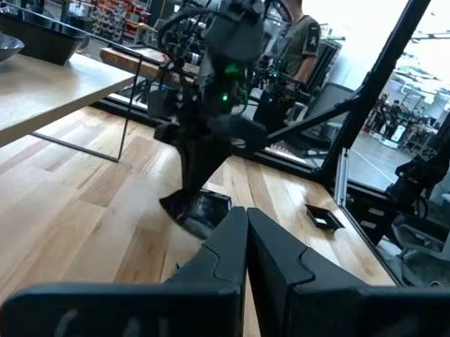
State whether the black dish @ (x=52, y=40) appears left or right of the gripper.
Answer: Left.
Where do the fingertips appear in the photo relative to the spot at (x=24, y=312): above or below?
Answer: Above.
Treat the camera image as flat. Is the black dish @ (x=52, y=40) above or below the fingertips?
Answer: Above.
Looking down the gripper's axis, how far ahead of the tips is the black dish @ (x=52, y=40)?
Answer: ~268 millimeters.
